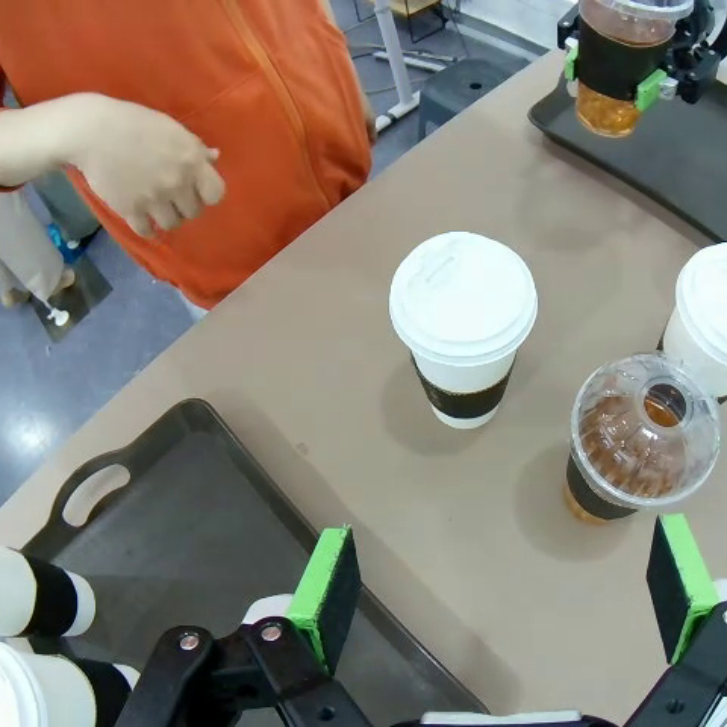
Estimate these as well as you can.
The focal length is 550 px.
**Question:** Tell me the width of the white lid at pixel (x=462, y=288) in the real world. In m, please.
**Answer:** 0.089 m

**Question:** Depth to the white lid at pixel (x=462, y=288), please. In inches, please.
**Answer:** 12.7 in

